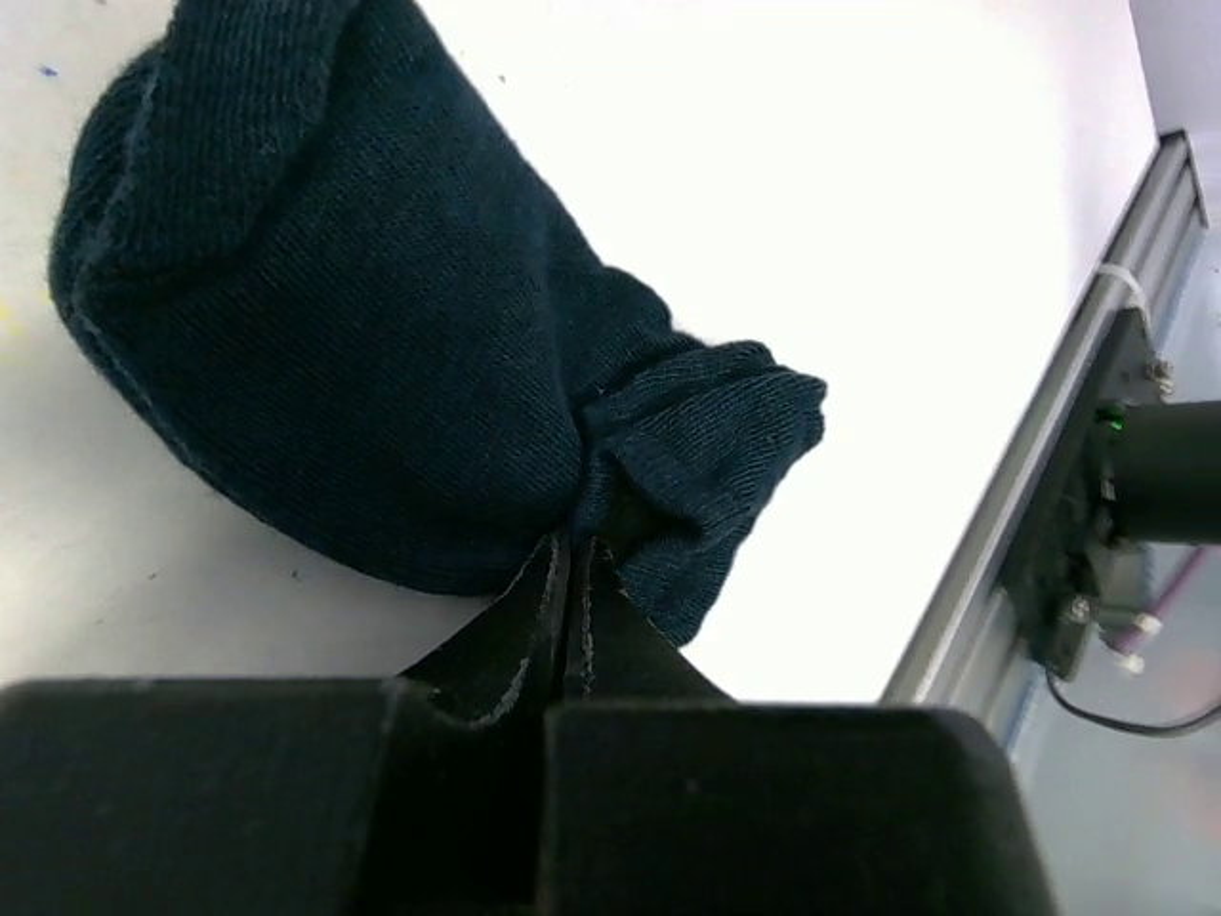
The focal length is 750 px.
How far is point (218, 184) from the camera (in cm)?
9.0
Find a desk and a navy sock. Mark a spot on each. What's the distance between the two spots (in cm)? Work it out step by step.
Desk: pixel (802, 155), depth ≈ 21.6 cm
Navy sock: pixel (365, 325), depth ≈ 10.9 cm
Difference in the image plane ≈ 11.5 cm
Depth difference = 21.6 − 10.9 = 10.7 cm
Total distance = √(difference in the image plane² + depth difference²) = √(11.5² + 10.7²) = 15.7 cm
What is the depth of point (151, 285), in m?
0.089
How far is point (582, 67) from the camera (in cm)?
16.4
